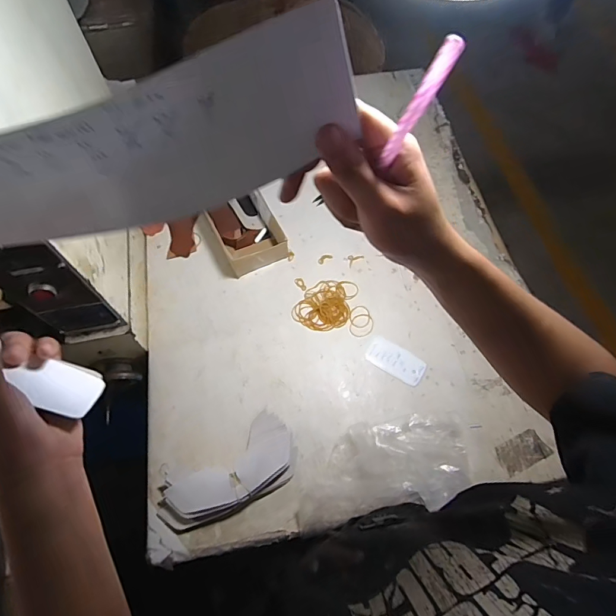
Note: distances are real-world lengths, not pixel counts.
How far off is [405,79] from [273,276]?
70.9cm

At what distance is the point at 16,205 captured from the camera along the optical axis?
323mm

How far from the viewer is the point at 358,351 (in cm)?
74.0

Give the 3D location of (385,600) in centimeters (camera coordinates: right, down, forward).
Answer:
(6.5, 24.4, 34.4)

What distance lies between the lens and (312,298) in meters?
0.792

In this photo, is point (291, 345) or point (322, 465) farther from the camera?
point (291, 345)

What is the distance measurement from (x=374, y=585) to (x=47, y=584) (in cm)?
26.2

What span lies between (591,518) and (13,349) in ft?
1.467

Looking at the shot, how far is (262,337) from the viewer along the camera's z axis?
75.6 cm

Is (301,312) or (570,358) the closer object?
(570,358)

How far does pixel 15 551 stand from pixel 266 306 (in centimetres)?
54.9

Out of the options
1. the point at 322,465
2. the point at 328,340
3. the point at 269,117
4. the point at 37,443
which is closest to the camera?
the point at 269,117

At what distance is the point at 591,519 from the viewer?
301mm

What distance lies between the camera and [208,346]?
74.4cm

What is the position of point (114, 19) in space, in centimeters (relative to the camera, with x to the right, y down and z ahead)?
(-68.7, -102.2, 146.5)

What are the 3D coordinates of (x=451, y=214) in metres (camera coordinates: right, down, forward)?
(0.317, -0.206, 0.908)

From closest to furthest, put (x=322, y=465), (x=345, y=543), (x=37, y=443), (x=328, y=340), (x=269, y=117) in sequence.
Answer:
(x=269, y=117)
(x=37, y=443)
(x=345, y=543)
(x=322, y=465)
(x=328, y=340)

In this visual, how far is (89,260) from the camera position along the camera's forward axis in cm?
54.9

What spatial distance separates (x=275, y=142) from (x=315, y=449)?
53.5 cm

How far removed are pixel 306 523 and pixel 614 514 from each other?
1.403 ft

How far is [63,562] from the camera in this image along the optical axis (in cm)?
29.3

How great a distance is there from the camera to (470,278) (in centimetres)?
31.2

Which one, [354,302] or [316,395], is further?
[354,302]
